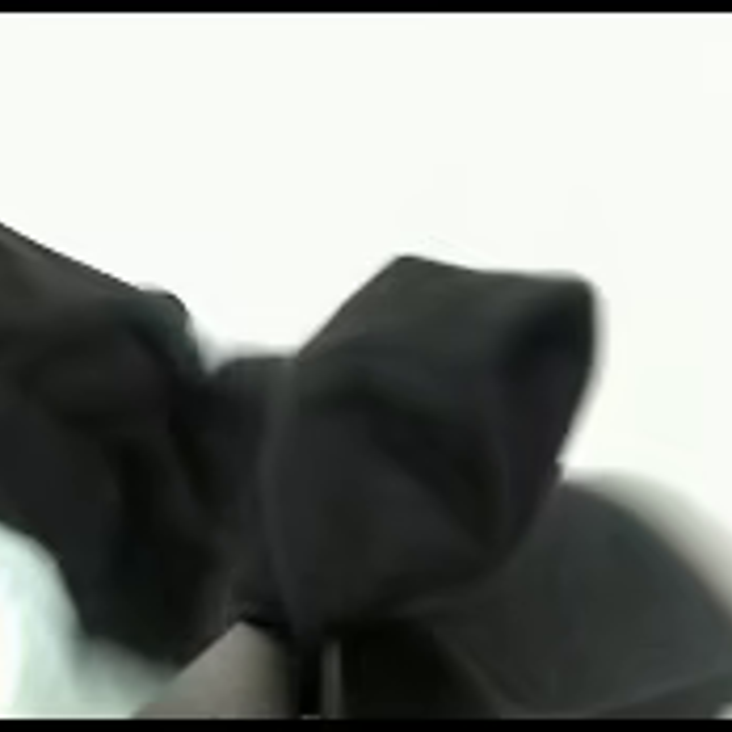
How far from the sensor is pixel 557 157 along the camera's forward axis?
473mm

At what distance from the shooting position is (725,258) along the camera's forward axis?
0.421 m

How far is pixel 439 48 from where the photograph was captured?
0.516 meters

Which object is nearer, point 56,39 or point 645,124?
point 645,124

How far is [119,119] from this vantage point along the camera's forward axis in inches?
23.54

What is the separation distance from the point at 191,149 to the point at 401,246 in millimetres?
156

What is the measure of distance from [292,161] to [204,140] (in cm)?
6.4

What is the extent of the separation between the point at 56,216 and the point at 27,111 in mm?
85

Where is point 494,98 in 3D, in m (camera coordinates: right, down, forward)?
(0.064, -0.133, 0.496)

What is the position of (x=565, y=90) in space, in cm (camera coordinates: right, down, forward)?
(9.6, -13.2, 48.0)

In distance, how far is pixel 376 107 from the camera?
523mm

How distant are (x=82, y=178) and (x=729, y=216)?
0.378m

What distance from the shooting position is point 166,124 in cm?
58.2

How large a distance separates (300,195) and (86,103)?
0.180 m

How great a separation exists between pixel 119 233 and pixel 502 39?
9.60 inches

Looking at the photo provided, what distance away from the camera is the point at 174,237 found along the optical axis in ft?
1.835

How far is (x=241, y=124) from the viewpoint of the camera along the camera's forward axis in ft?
1.832

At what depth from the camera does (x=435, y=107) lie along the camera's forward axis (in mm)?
508

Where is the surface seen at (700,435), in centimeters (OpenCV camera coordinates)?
(14.1, 3.0, 41.7)
